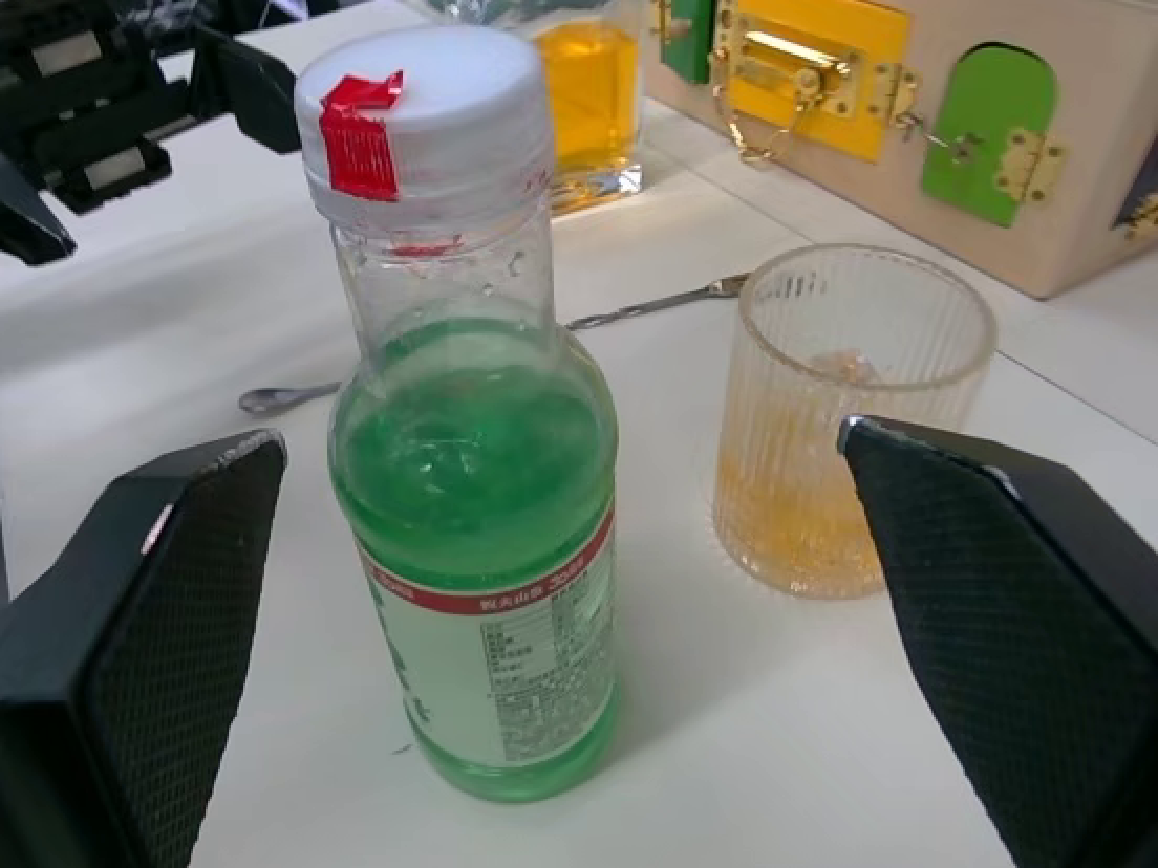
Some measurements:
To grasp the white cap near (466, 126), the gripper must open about 36 mm.
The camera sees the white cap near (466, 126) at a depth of 113 mm.
